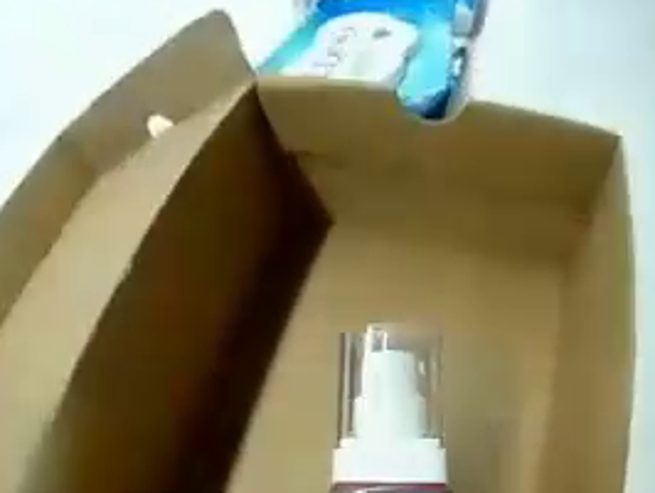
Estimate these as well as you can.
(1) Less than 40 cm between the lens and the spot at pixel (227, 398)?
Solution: Yes
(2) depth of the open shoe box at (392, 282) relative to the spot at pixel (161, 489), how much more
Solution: About 7.1 cm
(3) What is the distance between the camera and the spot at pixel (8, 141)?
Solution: About 38.1 cm
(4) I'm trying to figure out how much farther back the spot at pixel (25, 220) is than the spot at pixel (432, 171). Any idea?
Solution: About 4.7 cm
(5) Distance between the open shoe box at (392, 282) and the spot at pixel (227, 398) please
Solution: About 9.5 cm
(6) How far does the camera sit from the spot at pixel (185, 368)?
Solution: About 19.4 cm
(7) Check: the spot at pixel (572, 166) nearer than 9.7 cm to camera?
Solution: No
